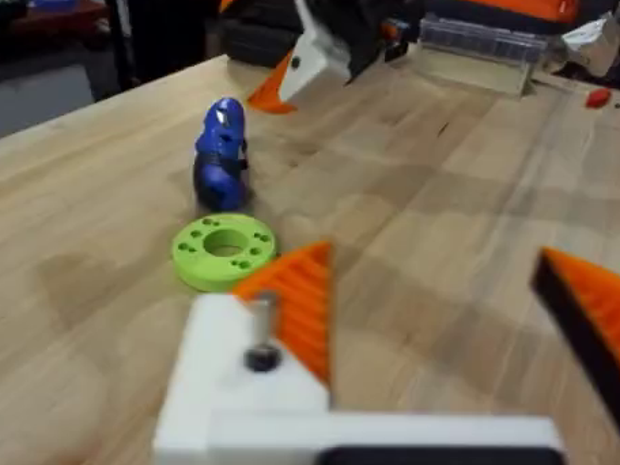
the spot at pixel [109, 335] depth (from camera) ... 0.365 m
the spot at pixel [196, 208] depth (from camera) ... 0.500 m
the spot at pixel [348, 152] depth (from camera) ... 0.611 m
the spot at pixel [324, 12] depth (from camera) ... 0.395 m
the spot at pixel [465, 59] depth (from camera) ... 0.809 m
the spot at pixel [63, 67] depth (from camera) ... 1.501 m
